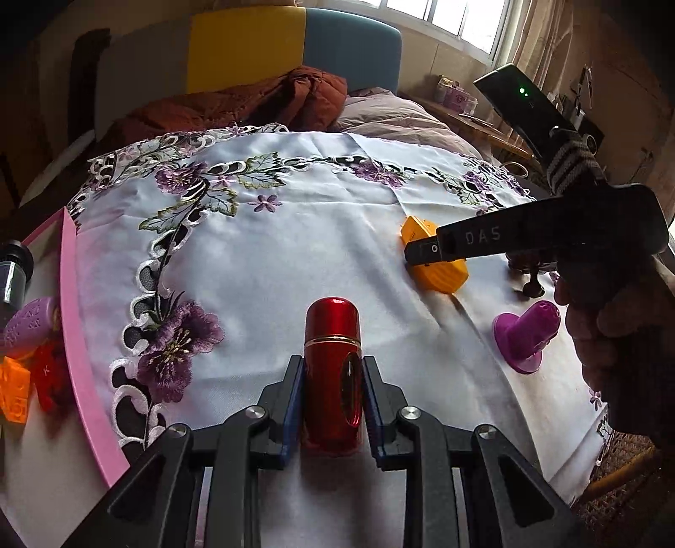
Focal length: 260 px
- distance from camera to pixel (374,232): 214 mm
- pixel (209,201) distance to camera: 202 mm
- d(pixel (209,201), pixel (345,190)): 134 mm
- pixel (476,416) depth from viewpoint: 125 mm
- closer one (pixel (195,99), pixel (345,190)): pixel (345,190)
